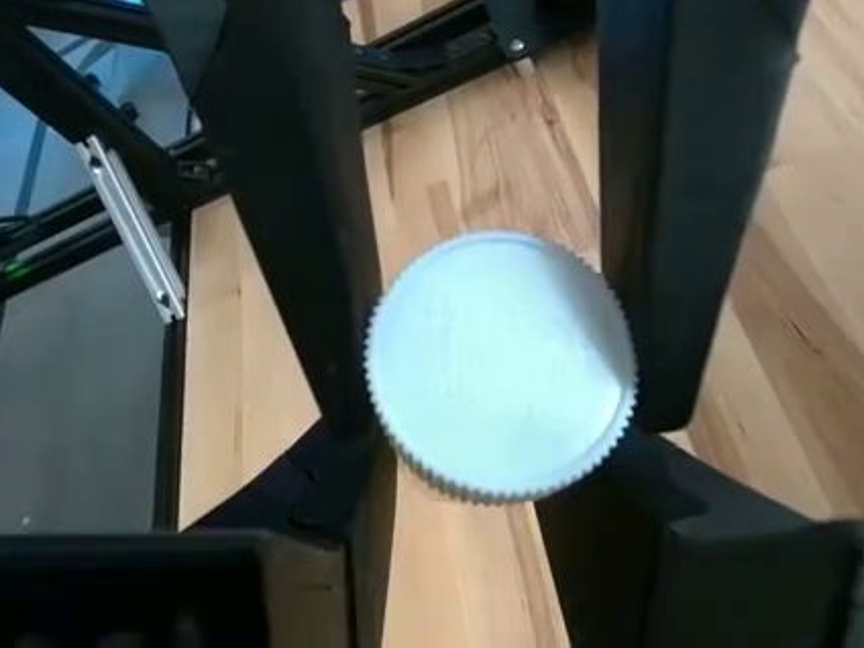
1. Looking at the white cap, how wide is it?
2.7 cm
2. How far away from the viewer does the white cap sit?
6.6 cm
